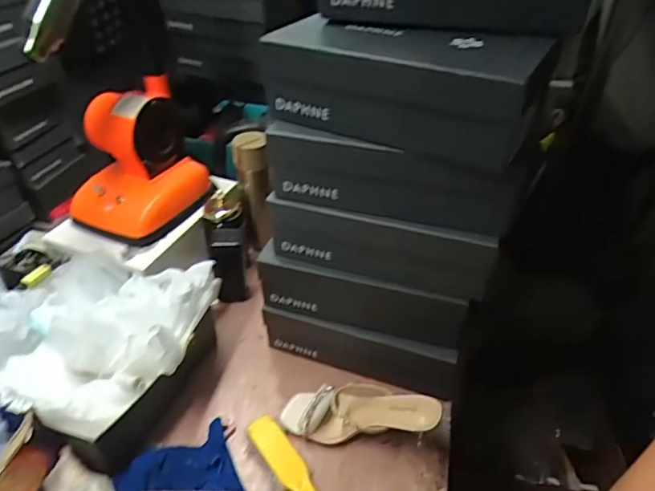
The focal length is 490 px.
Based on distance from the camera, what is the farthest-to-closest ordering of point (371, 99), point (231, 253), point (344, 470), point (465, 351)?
point (465, 351) > point (231, 253) > point (344, 470) > point (371, 99)

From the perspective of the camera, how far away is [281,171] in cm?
60.3

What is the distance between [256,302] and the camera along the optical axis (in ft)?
2.83

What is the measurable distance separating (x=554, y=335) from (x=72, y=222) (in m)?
0.99

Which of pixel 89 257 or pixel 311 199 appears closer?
pixel 311 199

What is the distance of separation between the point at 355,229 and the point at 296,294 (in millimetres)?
152

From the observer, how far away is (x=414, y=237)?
0.58 metres

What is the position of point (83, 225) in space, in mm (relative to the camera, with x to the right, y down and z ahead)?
(-420, -34, 840)

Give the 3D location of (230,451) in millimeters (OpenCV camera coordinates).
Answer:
(-132, 281, 664)

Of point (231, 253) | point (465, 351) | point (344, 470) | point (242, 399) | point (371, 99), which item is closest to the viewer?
point (371, 99)

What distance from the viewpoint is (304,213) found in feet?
2.06

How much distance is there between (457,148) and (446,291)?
194 mm

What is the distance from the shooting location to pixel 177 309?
0.66m

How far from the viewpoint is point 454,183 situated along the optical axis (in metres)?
0.54

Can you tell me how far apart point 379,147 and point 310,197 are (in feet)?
0.38

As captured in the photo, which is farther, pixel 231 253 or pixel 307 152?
pixel 231 253

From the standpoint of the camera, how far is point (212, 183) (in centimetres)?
95.9

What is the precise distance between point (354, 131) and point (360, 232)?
12.9cm

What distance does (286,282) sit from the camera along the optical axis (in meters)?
0.69

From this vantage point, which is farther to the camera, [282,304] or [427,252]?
[282,304]

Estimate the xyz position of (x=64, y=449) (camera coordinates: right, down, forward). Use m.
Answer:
(-0.321, 0.249, 0.595)

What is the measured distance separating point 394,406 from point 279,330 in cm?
21.3

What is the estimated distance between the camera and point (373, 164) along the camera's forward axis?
21.78 inches
